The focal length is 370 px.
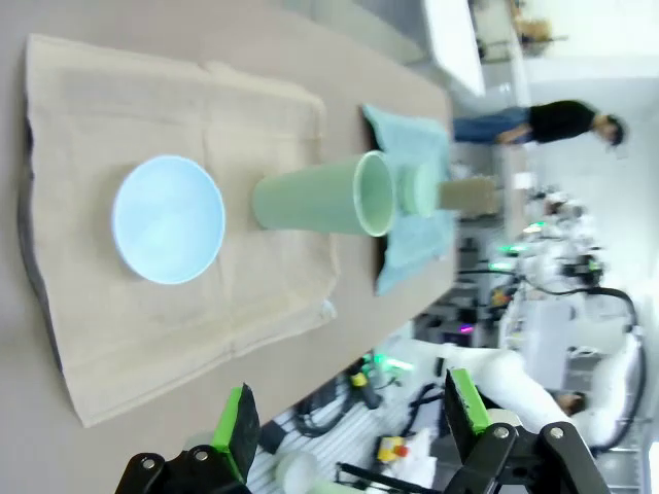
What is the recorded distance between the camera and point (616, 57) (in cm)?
249.1

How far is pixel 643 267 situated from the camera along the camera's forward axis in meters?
2.98

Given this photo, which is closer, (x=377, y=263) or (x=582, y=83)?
(x=377, y=263)

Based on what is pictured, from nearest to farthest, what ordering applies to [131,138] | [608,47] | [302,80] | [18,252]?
[18,252] → [131,138] → [302,80] → [608,47]

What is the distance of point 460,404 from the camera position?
0.11 m

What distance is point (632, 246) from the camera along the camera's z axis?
303.3 cm

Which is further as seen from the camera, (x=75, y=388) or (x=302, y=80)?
(x=302, y=80)

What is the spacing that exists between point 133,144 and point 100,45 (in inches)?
4.54

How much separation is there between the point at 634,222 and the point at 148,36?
4.41 meters

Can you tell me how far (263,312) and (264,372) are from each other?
106 millimetres

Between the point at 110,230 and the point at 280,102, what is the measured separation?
303 mm

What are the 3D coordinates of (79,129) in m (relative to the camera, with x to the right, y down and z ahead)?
(-0.225, -0.116, 0.281)

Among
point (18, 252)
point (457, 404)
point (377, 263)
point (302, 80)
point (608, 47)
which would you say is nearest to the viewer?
point (457, 404)

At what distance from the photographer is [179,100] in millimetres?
376

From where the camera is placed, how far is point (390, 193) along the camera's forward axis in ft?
1.35

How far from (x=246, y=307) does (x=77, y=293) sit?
0.736 feet

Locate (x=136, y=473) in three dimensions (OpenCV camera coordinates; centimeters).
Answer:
(-5.0, 5.9, 7.9)

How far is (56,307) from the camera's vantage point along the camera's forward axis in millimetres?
268

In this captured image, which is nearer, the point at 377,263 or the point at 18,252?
the point at 18,252

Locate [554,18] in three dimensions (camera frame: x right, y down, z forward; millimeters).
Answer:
(2313, -2369, 2673)

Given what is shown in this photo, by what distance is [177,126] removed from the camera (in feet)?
1.24

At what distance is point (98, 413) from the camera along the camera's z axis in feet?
1.00

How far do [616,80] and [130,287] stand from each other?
4277mm
